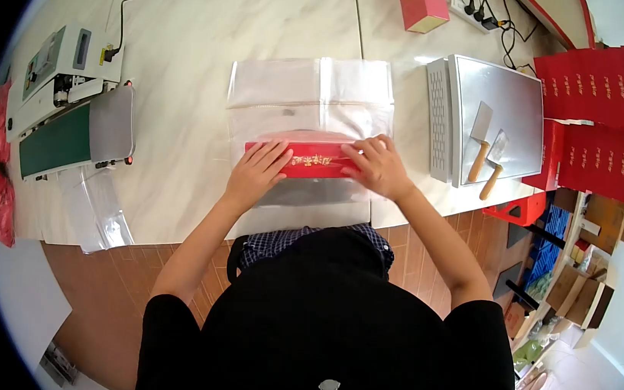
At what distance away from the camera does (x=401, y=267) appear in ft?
5.061

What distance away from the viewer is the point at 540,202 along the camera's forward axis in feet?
3.217

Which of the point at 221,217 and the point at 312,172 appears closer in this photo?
the point at 221,217

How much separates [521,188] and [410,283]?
1.067 m

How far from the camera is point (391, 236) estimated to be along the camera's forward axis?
61.20 inches

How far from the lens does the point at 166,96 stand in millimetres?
481

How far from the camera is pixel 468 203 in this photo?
0.653m

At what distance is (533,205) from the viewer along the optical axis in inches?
39.25

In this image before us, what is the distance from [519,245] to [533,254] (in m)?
0.229

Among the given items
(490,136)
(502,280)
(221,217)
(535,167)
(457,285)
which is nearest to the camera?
(457,285)

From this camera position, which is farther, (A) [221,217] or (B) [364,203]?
(B) [364,203]

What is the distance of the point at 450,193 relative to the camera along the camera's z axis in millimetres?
611

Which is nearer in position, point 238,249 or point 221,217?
point 221,217

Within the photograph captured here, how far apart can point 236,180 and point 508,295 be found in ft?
10.510

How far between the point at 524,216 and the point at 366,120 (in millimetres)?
1367

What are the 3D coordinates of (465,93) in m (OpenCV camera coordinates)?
(0.333, -0.225, 0.402)

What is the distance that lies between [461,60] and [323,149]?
0.381 meters

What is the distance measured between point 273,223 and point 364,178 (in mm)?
277

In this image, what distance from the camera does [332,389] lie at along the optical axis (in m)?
0.152

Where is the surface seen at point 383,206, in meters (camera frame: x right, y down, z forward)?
(0.190, 0.032, 0.610)

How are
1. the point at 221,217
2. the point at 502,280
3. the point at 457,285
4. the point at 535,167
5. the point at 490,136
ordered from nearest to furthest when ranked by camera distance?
the point at 457,285
the point at 221,217
the point at 490,136
the point at 535,167
the point at 502,280

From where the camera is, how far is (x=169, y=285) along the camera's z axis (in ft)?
0.995

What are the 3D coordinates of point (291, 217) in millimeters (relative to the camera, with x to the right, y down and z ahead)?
(-53, 56, 589)
